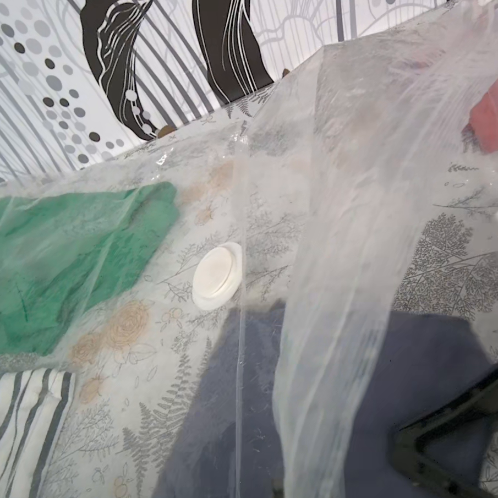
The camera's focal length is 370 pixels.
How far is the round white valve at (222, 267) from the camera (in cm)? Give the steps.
True span ≈ 6.4 cm
Edges: (202, 310), (234, 242)
Span in the image = √((234 - 202)² + (310 - 242)²) = 75 px
Depth = focal length × true span / span in the image = 370 × 6.4 / 75 = 31.6 cm
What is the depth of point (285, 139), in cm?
39.2
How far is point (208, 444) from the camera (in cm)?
24.9
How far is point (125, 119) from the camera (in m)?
0.474
